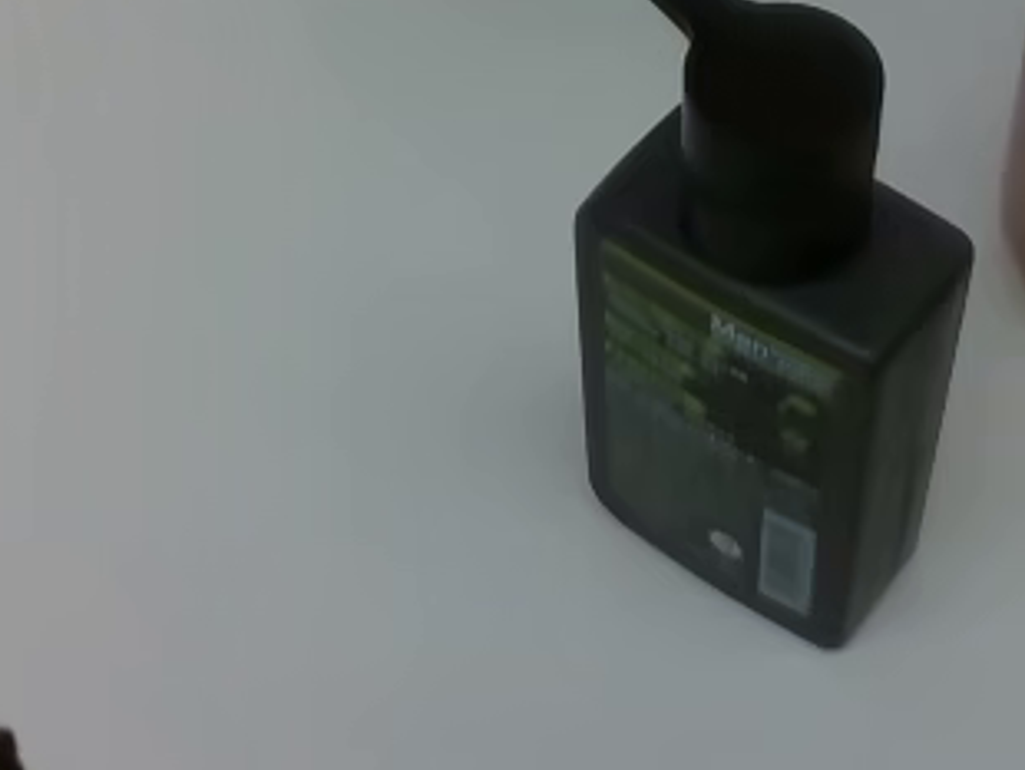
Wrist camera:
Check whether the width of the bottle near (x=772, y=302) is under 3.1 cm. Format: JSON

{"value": false}

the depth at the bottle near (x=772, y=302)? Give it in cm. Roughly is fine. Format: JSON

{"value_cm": 32}

